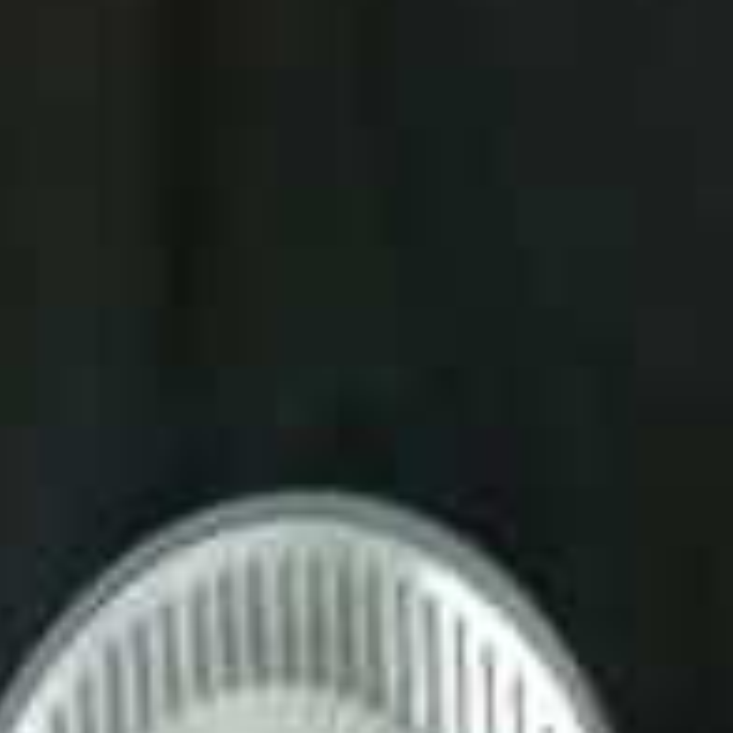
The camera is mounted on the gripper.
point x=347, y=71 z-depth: 15 in
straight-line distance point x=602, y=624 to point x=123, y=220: 5 in
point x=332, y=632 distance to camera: 14 in
